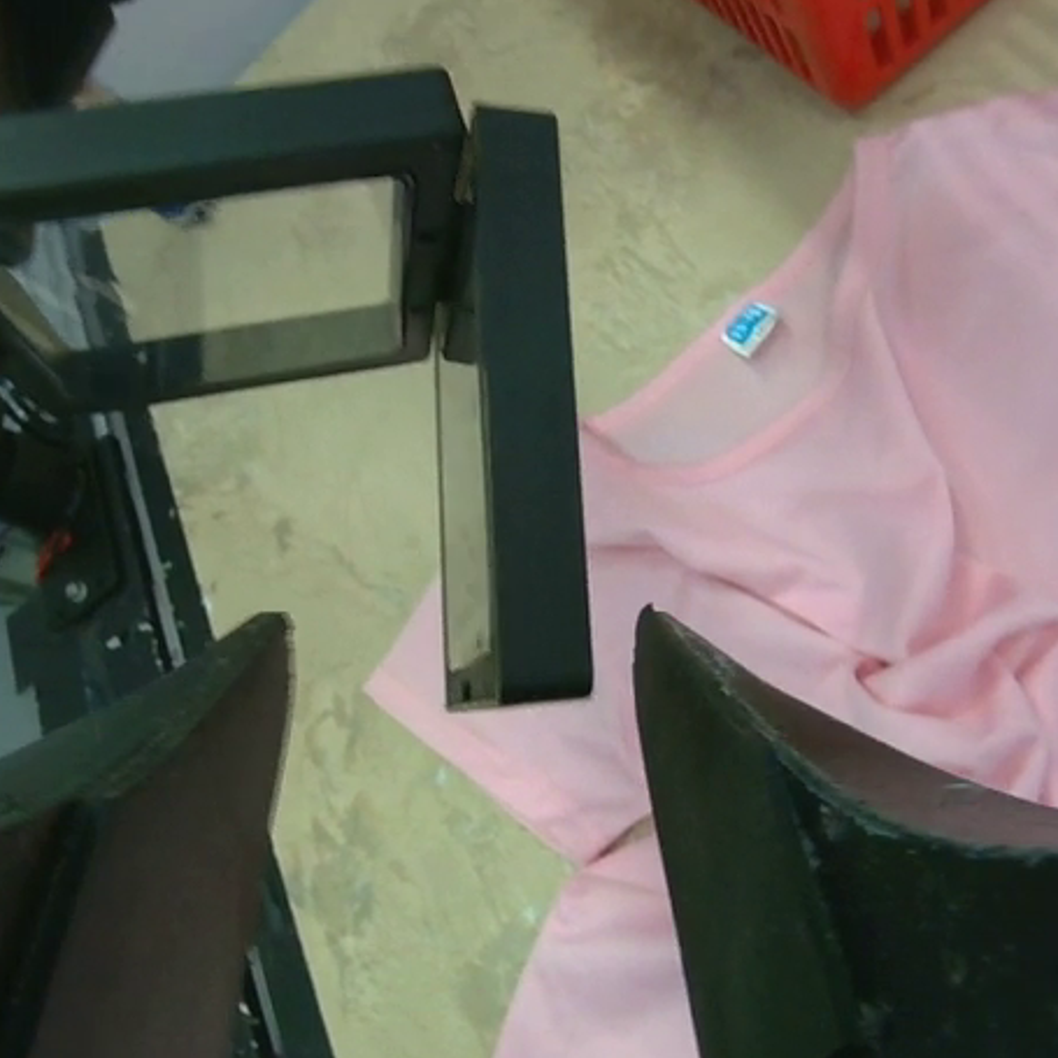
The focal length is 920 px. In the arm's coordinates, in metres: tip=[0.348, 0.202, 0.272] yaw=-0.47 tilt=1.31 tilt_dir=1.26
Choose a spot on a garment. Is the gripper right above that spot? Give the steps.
Garment: pixel (917, 510)
Spot straight below the gripper: (798, 784)
Error right in the picture ≈ 0.060 m
Error up in the picture ≈ 0.096 m
Picture right, in the arm's axes = (cos(yaw), sin(yaw)) = (cos(-0.47), sin(-0.47)) = (0.892, -0.453)
Picture up, in the arm's axes = (-sin(yaw), cos(yaw)) = (0.453, 0.892)
Move = error right * picture right + error up * picture up = 0.060 * (0.892, -0.453) + 0.096 * (0.453, 0.892) = (0.097, 0.058) m
Target = tip + move = (0.348, 0.202) + (0.097, 0.058) = (0.445, 0.260) m
Length of the move = sqrt(0.097^2 + 0.058^2) = 0.113 m
Lined up (within 0.02 m)? 0.113 >= 0.02, so no
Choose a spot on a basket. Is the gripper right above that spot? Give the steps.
Basket: pixel (849, 19)
Spot straight below the gripper: (798, 784)
Error right in the picture ≈ 0.074 m
Error up in the picture ≈ 0.293 m
Picture right, in the arm's axes = (cos(yaw), sin(yaw)) = (cos(-0.47), sin(-0.47)) = (0.892, -0.453)
Picture up, in the arm's axes = (-sin(yaw), cos(yaw)) = (0.453, 0.892)
Move = error right * picture right + error up * picture up = 0.074 * (0.892, -0.453) + 0.293 * (0.453, 0.892) = (0.199, 0.228) m
Target = tip + move = (0.348, 0.202) + (0.199, 0.228) = (0.547, 0.430) m
Length of the move = sqrt(0.199^2 + 0.228^2) = 0.303 m
Lined up (within 0.02 m)? 0.303 >= 0.02, so no
